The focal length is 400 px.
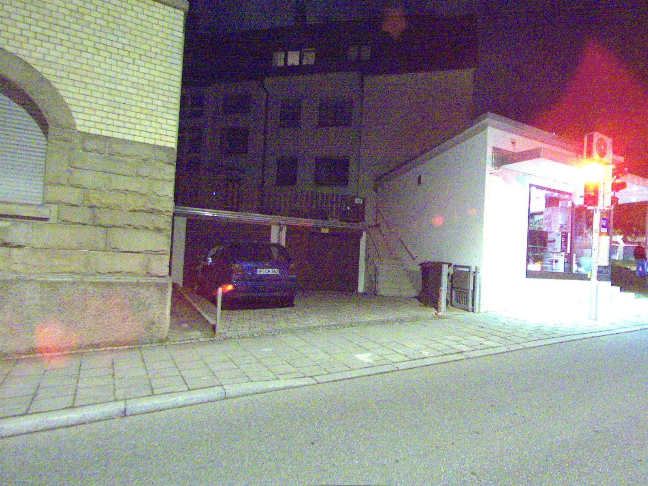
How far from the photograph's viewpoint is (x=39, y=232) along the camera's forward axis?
5.14 meters

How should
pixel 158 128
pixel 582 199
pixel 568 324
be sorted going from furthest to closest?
pixel 582 199 > pixel 568 324 > pixel 158 128

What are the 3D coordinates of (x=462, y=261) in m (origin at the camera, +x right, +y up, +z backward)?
(3.35, -0.42, -9.40)

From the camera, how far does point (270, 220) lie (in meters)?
12.9

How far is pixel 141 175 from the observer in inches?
223

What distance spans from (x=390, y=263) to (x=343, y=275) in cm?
166

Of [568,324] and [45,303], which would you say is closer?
[45,303]

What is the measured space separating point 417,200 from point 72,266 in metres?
9.39

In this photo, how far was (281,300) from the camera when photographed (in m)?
8.83

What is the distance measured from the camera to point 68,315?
5.22 m

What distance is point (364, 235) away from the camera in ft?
50.8

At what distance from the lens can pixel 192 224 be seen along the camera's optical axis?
12.3 m

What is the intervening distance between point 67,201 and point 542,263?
1082cm

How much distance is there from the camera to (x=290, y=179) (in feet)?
63.3

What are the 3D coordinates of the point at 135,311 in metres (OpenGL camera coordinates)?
(-2.53, -0.89, -5.56)

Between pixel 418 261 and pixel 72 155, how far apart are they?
7.46m

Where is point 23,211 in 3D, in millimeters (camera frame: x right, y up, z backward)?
(-3591, 362, -5041)

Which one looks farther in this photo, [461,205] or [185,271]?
[185,271]

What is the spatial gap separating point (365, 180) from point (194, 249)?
8.23 m

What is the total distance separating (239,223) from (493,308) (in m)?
7.84

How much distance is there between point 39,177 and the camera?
17.1 ft

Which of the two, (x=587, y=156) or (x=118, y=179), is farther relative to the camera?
(x=587, y=156)

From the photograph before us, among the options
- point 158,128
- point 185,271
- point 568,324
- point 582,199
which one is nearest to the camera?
point 158,128
